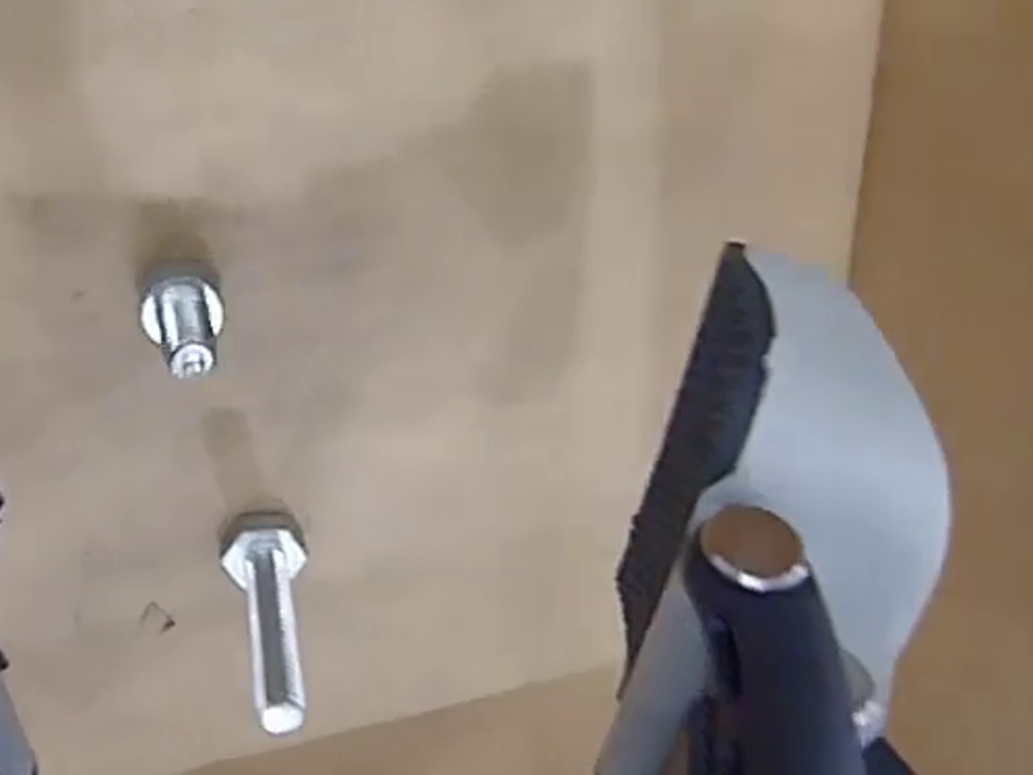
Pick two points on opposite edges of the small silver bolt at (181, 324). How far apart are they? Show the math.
Physical size ≈ 1.7 cm
Opposite edges: (181, 265), (181, 379)
Apparent size = 379 − 265 = 114 px
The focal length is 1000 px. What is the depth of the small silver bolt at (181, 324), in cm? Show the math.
Distance = focal length × physical size ÷ apparent size = 1000 × 1.7 ÷ 114 = 14.9 cm
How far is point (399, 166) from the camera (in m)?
0.147
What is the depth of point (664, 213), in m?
0.160
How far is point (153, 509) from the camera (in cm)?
17.0
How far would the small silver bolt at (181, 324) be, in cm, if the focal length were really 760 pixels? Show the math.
Distance = focal length × physical size ÷ apparent size = 760 × 1.7 ÷ 114 = 11.3 cm
